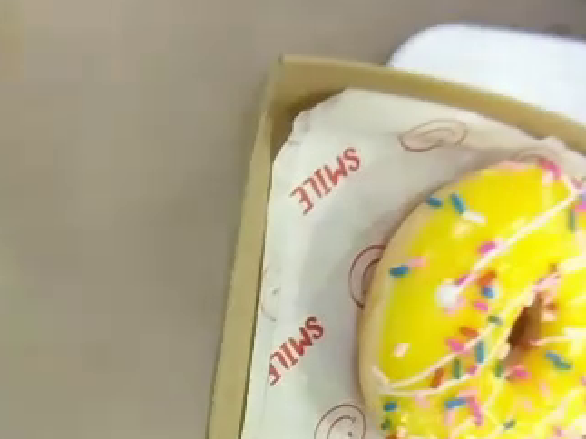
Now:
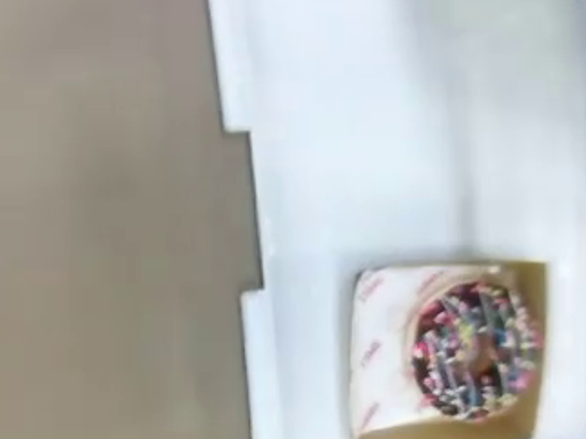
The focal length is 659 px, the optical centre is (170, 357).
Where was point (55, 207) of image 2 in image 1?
[182, 392]
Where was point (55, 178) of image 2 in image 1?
[185, 364]
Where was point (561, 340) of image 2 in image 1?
out of view
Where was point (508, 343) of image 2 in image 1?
out of view
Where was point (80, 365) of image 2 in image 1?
out of view
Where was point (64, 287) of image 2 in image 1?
out of view
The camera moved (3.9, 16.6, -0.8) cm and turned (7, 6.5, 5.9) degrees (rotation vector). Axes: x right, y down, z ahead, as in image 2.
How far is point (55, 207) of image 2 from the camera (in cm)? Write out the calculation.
Match in image 1: (182, 392)
Lens distortion: small
Without the rotation = (182, 392) rotated by (-7, -6.5, -5.9) degrees = (115, 476)
Parallax in y = 476 - 207 = 269 px
Pixels from centre = 476 - 357 = 119 px
Depth = (focal length * move down - pixels from centre * move ahead) / parallax = (659 * 16.6 - 119 * (-0.8)) / 269 = (10939.4 - (-95.2)) / 269 = 11034.6 / 269 = 41.0 cm
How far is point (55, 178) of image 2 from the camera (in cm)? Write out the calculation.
Match in image 1: (185, 364)
Lens distortion: small
Without the rotation = (185, 364) rotated by (-7, -6.5, -5.9) degrees = (115, 447)
Parallax in y = 447 - 178 = 269 px
Pixels from centre = 447 - 357 = 90 px
Depth = (focal length * move down - pixels from centre * move ahead) / parallax = (659 * 16.6 - 90 * (-0.8)) / 269 = (10939.4 - (-72)) / 269 = 11011.4 / 269 = 40.9 cm
